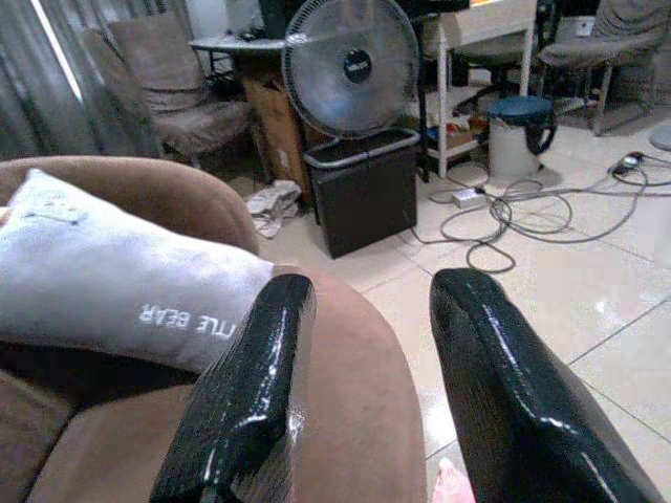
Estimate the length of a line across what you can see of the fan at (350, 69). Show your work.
Real span: about 44.4 cm
Endpoints: (282, 69), (417, 69)
Span in the image = 417 - 282 = 135 px
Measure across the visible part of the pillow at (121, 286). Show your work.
Real span: about 20.4 cm
Endpoints: (96, 350), (147, 221)
Span in the image = sqrt((147 - 96)^2 + (350 - 221)^2) = 139 px
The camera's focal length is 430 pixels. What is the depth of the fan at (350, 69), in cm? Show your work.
Distance = focal length * real span / span in the image = 430 * 44.4 / 135 = 141.4 cm
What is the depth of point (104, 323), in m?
0.550
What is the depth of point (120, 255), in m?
0.584
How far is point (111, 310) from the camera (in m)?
0.552
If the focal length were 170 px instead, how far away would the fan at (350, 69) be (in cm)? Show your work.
Distance = focal length * real span / span in the image = 170 * 44.4 / 135 = 55.9 cm
